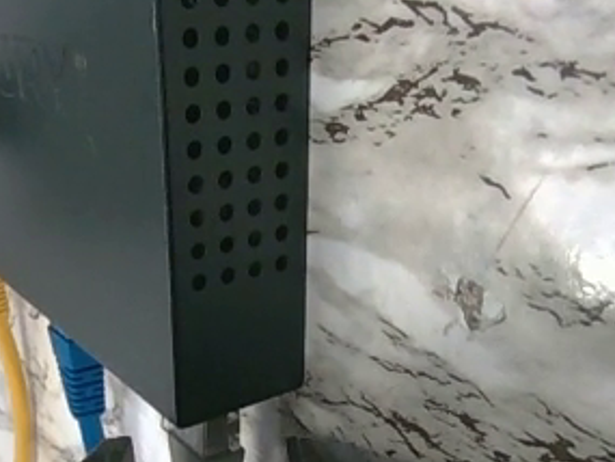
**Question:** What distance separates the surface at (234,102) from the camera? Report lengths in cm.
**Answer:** 12.2 centimeters

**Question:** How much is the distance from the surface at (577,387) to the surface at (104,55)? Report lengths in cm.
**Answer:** 8.0 centimeters

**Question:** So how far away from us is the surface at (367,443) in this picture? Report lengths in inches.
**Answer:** 5.2 inches

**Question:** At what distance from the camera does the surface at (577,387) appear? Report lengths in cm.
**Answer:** 9.9 centimeters

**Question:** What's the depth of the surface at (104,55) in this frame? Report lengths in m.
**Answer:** 0.127 meters

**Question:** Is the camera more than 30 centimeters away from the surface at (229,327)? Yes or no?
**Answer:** no

